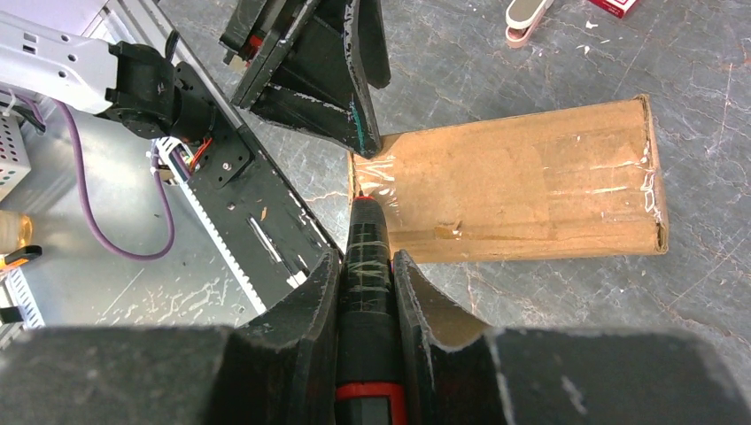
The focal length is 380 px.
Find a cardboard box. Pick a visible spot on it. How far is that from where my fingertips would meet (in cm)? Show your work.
Where the fingertips would meet: pixel (369, 256), depth ≈ 15.0 cm
Cardboard box: pixel (530, 186), depth ≈ 20.5 cm
Forward = object depth − fingertip depth = 20.5 − 15.0 = 5.5 cm
Right of the fingertips ≈ 8.6 cm
Down from the fingertips ≈ -3.1 cm
Distance = √(forward² + right² + down²) = √(5.5² + 8.6² + (-3.1)²) = 10.7 cm
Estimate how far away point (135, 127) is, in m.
0.426
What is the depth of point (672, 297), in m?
0.336
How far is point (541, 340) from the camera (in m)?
0.034
